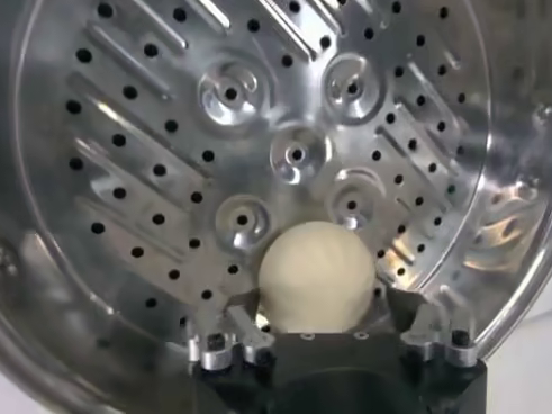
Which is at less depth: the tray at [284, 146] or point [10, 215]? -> point [10, 215]
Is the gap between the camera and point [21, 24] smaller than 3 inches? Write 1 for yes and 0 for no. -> 0
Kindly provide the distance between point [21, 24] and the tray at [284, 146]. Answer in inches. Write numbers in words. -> five inches
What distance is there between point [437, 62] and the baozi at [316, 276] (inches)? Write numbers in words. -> six inches
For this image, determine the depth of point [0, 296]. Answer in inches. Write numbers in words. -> seven inches
